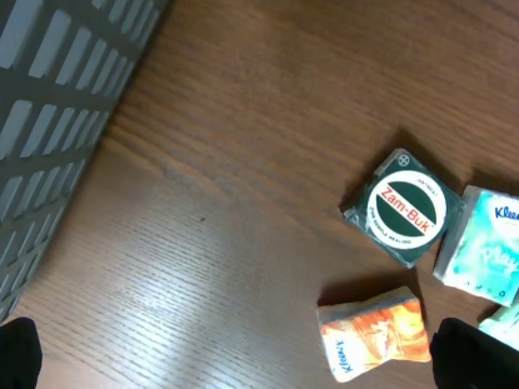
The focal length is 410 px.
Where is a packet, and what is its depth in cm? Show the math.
Pixel: (372, 329)
Endpoints: (324, 346), (422, 322)
Apparent span = √((422 - 324)² + (346 - 322)²) = 101 px
Real span ≈ 7.2 cm
Distance from the camera = focal length · real span / apparent span = 410 · 7.2 / 101 = 29.2 cm
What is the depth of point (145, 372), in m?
0.342
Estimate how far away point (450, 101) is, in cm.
30.4
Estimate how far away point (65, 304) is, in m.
0.340
